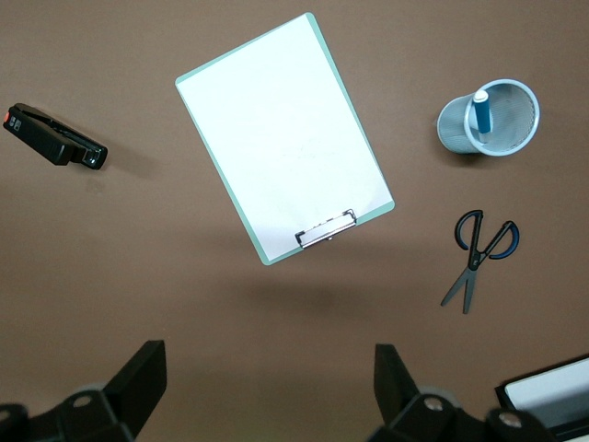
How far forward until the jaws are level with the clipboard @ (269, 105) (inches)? I'd say 15.1 inches.
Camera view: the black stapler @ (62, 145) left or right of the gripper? Left, as far as I can tell.
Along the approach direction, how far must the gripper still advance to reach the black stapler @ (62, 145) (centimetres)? 30.5 centimetres ahead.
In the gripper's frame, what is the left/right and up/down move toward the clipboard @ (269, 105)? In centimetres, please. Move 2.6 centimetres to the left and 18.9 centimetres up.
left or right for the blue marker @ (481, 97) I'm going with right.
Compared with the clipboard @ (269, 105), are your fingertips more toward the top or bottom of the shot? The fingertips are closer to the bottom edge than the clipboard @ (269, 105).
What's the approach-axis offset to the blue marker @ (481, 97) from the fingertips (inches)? Looks like 10.3 inches.
